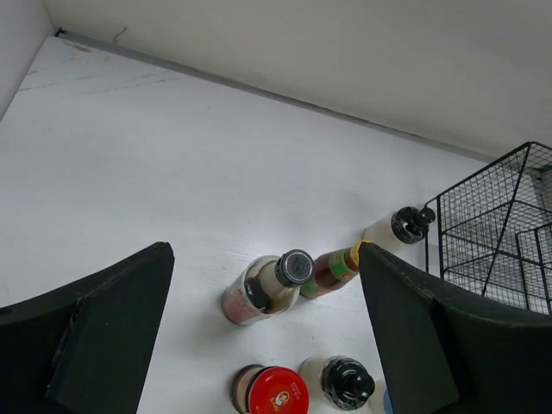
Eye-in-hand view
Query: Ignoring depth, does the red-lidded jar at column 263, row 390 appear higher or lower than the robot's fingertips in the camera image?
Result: lower
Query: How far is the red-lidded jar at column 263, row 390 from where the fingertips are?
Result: 10.2 in
